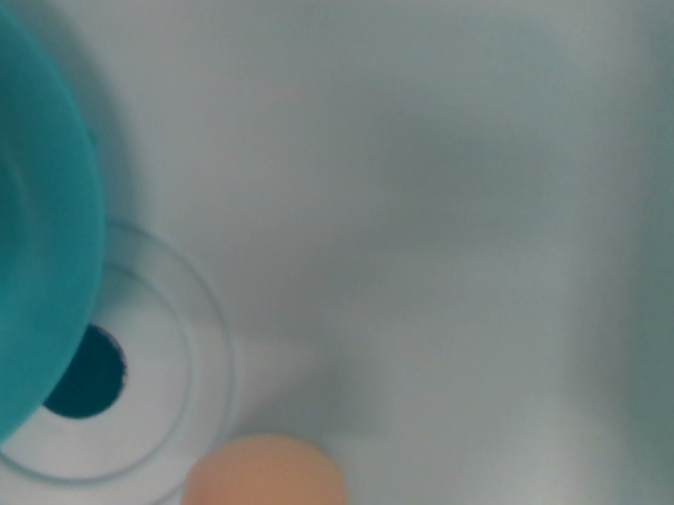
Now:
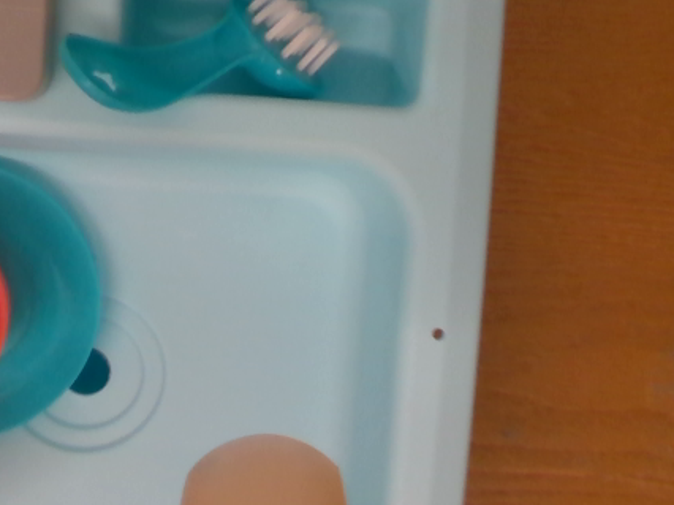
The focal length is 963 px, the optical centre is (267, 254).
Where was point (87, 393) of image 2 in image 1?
[79, 416]
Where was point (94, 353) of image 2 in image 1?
[93, 336]
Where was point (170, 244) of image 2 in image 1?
[246, 120]
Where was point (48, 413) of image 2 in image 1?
[1, 456]
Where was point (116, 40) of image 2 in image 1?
out of view
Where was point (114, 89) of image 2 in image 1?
out of view
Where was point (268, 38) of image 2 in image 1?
out of view
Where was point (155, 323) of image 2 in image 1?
[215, 280]
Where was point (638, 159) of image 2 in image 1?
out of view
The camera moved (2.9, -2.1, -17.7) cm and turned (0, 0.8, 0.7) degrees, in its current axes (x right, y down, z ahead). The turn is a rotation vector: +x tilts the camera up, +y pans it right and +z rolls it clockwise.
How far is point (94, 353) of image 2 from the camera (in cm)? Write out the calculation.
Match in image 1: (93, 336)
Lens distortion: small
With the camera's turn undone = (93, 336) rotated by (0, -0.8, -0.7) degrees = (80, 338)
Parallax in y = 338 - 353 = -15 px
Pixels from centre = 338 - 254 = 84 px
Depth = (focal length * move down - pixels from centre * move ahead) / parallax = (963 * (-2.1) - 84 * (-17.7)) / (-15) = (-2022.3 - (-1486.8)) / (-15) = -535.5 / (-15) = 35.7 cm
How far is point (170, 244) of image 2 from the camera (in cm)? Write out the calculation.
Match in image 1: (246, 120)
Lens distortion: small
With the camera's turn undone = (246, 120) rotated by (0, -0.8, -0.7) degrees = (231, 120)
Parallax in y = 120 - 244 = -124 px
Pixels from centre = 120 - 254 = -134 px
Depth = (focal length * move down - pixels from centre * move ahead) / parallax = (963 * (-2.1) - (-134) * (-17.7)) / (-124) = (-2022.3 - 2371.8) / (-124) = -4394.1 / (-124) = 35.4 cm
